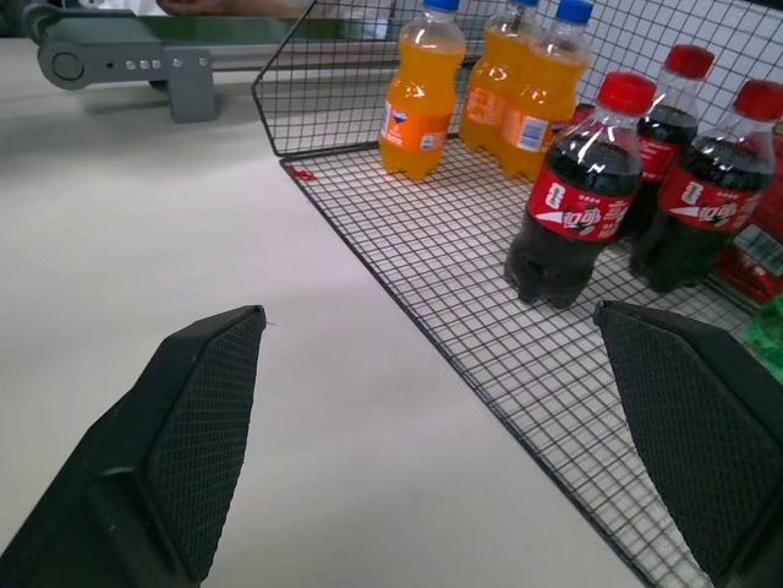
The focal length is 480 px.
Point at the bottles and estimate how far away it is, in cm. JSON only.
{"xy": [575, 195], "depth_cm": 29.9}
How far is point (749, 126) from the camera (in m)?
0.32
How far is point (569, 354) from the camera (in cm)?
32.3
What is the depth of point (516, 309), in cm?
35.2
